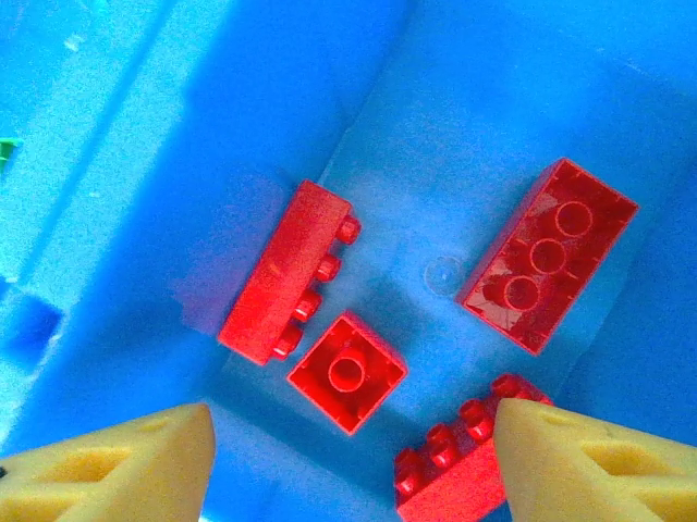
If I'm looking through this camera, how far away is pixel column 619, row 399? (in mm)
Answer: 133
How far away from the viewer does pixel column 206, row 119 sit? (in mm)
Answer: 79
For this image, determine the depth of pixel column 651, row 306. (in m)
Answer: 0.143
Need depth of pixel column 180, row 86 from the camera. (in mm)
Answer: 70
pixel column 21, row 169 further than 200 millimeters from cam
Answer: nope
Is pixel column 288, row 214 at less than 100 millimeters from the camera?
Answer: nope
